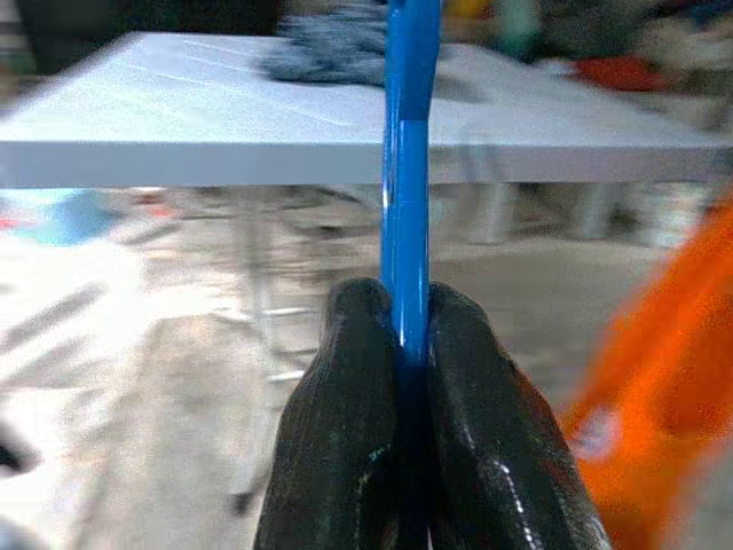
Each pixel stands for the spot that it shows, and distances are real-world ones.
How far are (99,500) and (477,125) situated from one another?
0.908 m

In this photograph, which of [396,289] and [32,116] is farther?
[32,116]

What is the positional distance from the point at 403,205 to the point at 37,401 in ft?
3.984

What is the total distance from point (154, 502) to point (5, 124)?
0.717 metres

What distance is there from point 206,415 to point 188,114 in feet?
2.448

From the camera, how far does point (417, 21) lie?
0.268 ft

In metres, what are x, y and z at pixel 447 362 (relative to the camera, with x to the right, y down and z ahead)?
(0.011, 0.013, 0.068)

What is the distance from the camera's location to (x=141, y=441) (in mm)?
943

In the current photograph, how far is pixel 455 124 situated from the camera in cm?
50.3

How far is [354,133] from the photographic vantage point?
0.442m

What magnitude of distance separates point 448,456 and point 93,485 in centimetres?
103.4

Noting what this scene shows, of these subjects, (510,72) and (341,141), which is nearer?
(341,141)

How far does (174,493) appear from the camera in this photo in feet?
2.829

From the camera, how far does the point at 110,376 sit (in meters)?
1.079

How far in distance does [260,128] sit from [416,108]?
376mm

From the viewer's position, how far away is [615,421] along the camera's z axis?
0.436 meters

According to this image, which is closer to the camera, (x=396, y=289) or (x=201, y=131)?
(x=396, y=289)

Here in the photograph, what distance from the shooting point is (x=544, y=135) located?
0.499m

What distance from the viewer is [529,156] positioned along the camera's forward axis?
471 millimetres

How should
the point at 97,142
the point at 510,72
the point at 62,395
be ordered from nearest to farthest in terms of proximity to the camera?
the point at 97,142 < the point at 510,72 < the point at 62,395

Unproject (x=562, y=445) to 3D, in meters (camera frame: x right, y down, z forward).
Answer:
(0.026, 0.023, 0.061)

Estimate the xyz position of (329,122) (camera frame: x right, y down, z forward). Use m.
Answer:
(-0.041, -0.154, 0.468)

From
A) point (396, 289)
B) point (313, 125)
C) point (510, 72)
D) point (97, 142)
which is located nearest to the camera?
point (396, 289)
